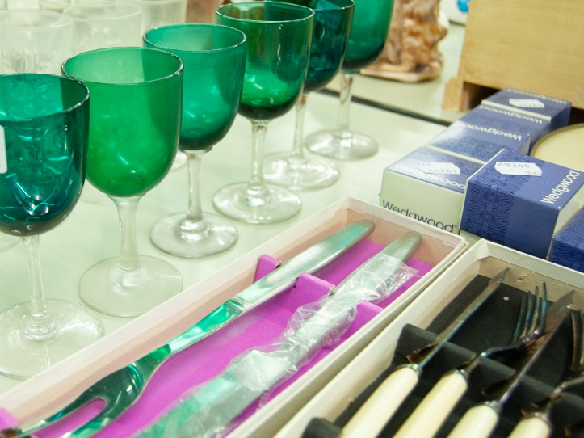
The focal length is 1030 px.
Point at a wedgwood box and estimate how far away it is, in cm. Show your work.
Location: (428, 187)
Edge pixels: (381, 188), (465, 187)
Apparent size = sqrt((465 - 381)^2 + (188 - 187)^2) = 84 px
Actual size ≈ 4.6 cm
Distance from the camera = focal length * actual size / apparent size = 1030 * 4.6 / 84 = 56.4 cm
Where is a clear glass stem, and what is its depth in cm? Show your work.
Location: (37, 292)
Edge pixels: (31, 235), (41, 340)
Apparent size = sqrt((41 - 31)^2 + (340 - 235)^2) = 105 px
Actual size ≈ 5.1 cm
Distance from the camera = focal length * actual size / apparent size = 1030 * 5.1 / 105 = 50.0 cm
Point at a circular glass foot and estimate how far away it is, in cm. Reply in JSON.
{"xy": [31, 351], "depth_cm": 49.1}
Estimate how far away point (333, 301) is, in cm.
49.0
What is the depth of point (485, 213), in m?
0.535
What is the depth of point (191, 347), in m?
0.479
